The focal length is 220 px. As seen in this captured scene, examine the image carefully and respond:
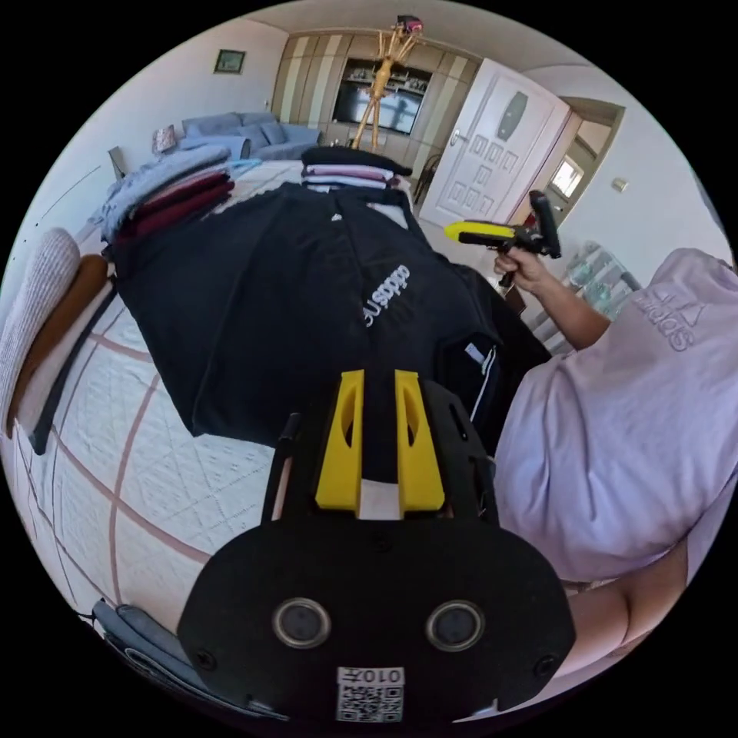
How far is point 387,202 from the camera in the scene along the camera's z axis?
52.6cm

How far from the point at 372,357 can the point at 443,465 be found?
20.8 centimetres

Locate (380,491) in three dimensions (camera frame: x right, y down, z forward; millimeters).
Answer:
(9, 116, 200)

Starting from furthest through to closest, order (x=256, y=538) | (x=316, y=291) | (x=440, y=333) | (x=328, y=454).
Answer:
(x=440, y=333), (x=316, y=291), (x=328, y=454), (x=256, y=538)

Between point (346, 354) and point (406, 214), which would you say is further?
point (406, 214)

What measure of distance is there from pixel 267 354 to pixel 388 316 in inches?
6.99

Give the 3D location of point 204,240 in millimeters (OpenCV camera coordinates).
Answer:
(-323, -264, 291)

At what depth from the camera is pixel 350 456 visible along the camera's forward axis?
7.6 centimetres

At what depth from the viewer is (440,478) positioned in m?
0.068

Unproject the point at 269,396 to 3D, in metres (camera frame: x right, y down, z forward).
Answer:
(-0.104, 0.020, 0.206)

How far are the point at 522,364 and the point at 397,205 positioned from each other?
582 millimetres

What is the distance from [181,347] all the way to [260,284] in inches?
5.35

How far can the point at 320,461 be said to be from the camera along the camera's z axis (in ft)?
0.241

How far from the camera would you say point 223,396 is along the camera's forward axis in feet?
0.618

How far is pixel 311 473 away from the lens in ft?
0.227

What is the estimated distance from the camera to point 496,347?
37.7 centimetres

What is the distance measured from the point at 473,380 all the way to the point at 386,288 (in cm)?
20.4

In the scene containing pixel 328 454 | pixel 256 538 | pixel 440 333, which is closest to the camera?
pixel 256 538

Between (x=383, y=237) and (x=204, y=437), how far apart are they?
18.29 inches

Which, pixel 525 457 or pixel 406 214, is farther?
pixel 406 214

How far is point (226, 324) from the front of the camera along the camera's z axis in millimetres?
224

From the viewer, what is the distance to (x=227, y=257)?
0.903 ft

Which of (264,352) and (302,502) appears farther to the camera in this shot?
(264,352)
